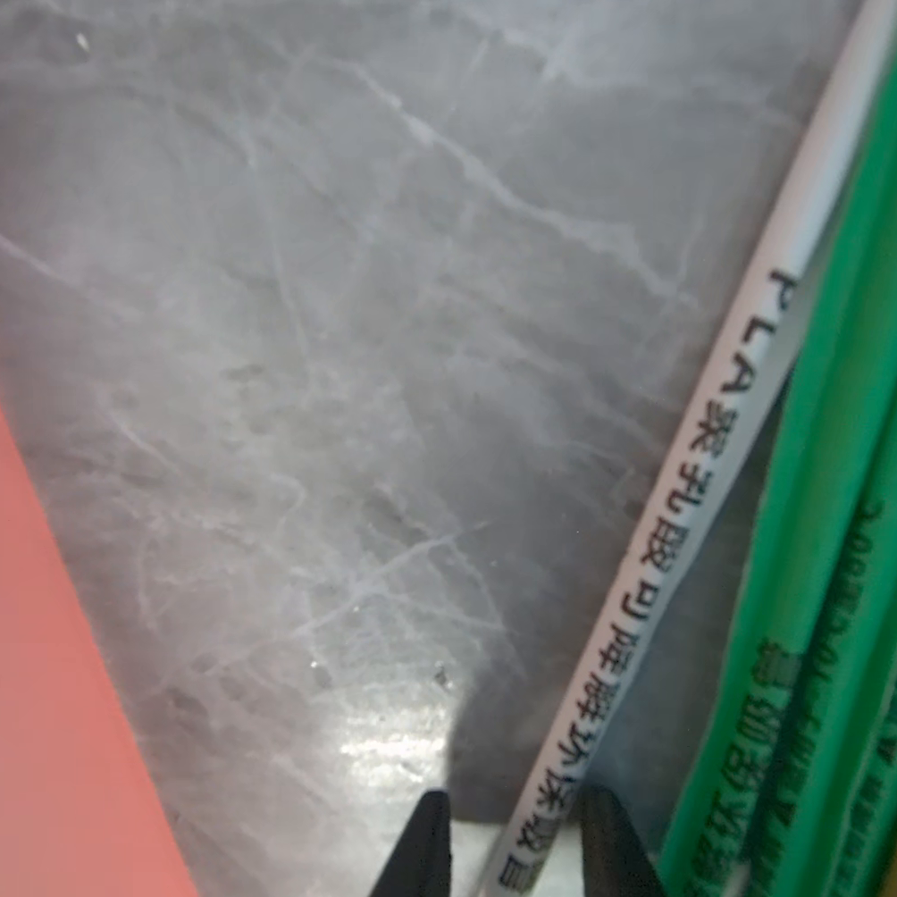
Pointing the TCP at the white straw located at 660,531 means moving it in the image up.
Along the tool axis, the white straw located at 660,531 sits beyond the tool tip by 0.9cm.
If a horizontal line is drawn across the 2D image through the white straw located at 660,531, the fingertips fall below it.
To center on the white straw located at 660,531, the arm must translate right.
